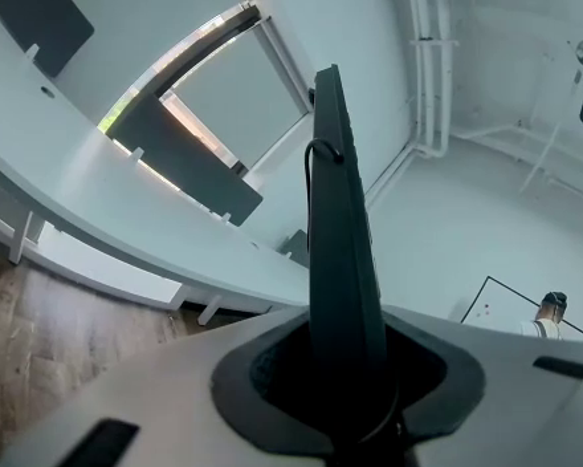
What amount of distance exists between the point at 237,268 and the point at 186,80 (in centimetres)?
97.2

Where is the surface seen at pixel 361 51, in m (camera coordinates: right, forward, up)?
(0.422, 1.007, 1.287)

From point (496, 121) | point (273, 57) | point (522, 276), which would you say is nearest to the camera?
point (273, 57)

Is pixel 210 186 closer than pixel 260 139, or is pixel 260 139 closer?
pixel 210 186

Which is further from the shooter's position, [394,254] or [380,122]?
[394,254]

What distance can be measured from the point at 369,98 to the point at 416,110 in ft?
3.181

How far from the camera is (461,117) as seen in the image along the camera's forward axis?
1649mm

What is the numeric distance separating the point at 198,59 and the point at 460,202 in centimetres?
264.0

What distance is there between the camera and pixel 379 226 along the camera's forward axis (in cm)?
210.0

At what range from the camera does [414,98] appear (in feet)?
5.137

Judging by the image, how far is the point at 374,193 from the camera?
2008 mm

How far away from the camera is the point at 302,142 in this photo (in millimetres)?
1233

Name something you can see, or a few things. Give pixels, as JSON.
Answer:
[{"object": "keyboard", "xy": [338, 228]}, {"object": "person", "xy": [550, 313]}]

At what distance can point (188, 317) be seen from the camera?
1.391 metres

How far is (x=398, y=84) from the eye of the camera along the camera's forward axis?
1.365 metres

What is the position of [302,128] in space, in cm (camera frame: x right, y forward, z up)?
(5.5, 129.0, 73.6)

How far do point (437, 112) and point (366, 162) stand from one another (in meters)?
1.152

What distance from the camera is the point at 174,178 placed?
0.875 metres
